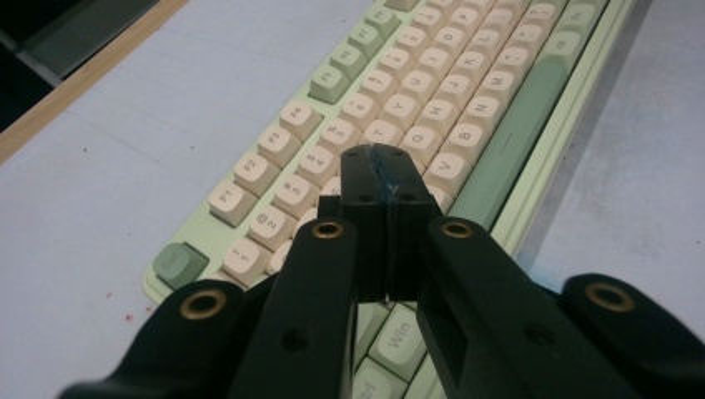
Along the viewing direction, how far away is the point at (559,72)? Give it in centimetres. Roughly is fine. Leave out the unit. 17
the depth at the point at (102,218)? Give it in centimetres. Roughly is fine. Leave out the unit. 24
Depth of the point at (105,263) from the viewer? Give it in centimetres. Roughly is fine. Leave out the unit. 22
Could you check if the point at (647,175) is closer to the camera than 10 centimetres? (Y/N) N
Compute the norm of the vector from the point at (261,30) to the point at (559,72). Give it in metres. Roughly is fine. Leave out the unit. 0.25
